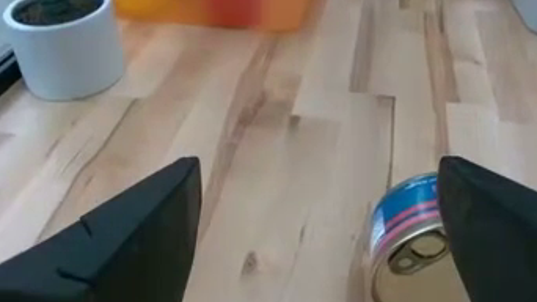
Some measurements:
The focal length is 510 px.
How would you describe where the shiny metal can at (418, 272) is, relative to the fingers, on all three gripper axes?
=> right by 2.3 inches, down by 4.6 inches, forward by 4.2 inches
